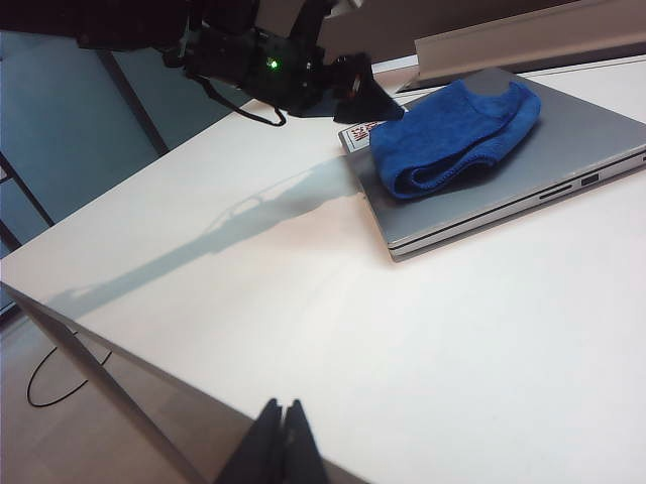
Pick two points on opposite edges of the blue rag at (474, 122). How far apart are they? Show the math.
Physical size ≈ 17.2 cm
Edges: (379, 177), (530, 91)
Size in the image = √((530 − 379)² + (177 − 91)²) = 174 px
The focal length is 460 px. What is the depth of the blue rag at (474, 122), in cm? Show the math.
Distance from the camera = focal length × physical size ÷ size in the image = 460 × 17.2 ÷ 174 = 45.5 cm
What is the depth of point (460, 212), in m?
0.362
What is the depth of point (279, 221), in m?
0.517
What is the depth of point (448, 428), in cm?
23.7
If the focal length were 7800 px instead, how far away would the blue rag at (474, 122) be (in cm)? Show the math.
Distance from the camera = focal length × physical size ÷ size in the image = 7800 × 17.2 ÷ 174 = 771.0 cm
